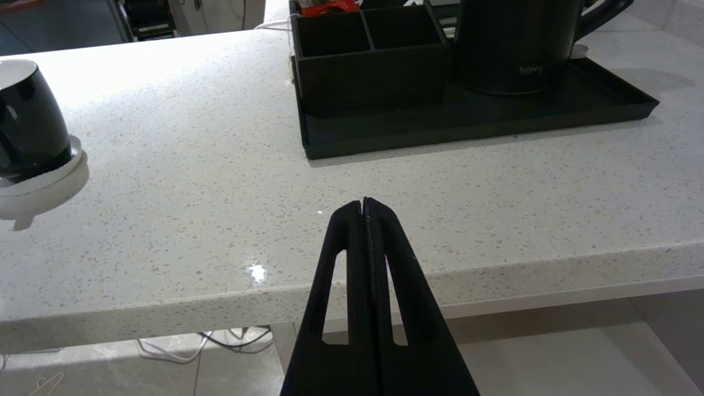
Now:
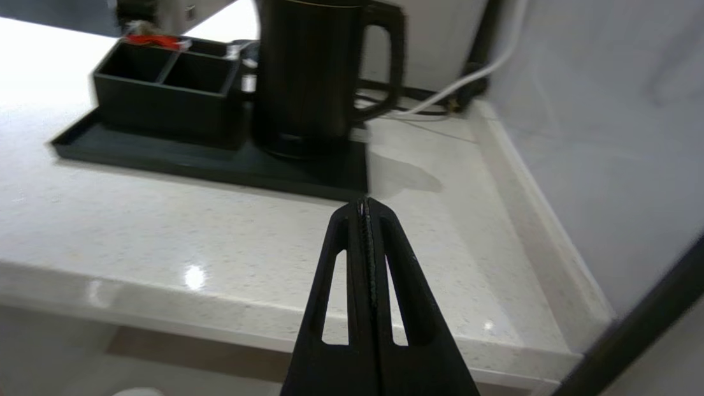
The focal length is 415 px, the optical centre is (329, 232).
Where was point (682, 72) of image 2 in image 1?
out of view
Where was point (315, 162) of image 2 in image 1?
[559, 90]
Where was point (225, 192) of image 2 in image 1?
[518, 143]
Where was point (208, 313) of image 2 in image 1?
[620, 270]
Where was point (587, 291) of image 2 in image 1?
out of view
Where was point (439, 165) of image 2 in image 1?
[661, 60]
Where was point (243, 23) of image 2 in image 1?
out of view
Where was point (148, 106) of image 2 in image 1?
[369, 79]
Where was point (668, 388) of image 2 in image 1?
out of view
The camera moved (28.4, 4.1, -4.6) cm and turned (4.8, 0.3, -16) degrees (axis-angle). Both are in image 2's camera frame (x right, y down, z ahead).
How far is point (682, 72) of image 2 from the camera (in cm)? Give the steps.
Same point in image 1: out of view, so can't triangulate
Depth ≈ 31.4 cm
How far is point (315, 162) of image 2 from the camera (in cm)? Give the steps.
Same point in image 1: (559, 90)
Lens distortion: small
Corrected for the turn = (559, 90) rotated by (-4.8, -0.3, 16) degrees = (577, 194)
Parallax in x = 577 − 315 = 262 px
Pixels from centre = 577 − 329 = 248 px
Depth = (focal length × move right − pixels from centre × move ahead) ÷ parallax = (415 × 28.4 − 248 × (-4.6)) ÷ 262 = (11786 − (-1140.8)) ÷ 262 = 12926.8 ÷ 262 = 49.3 cm
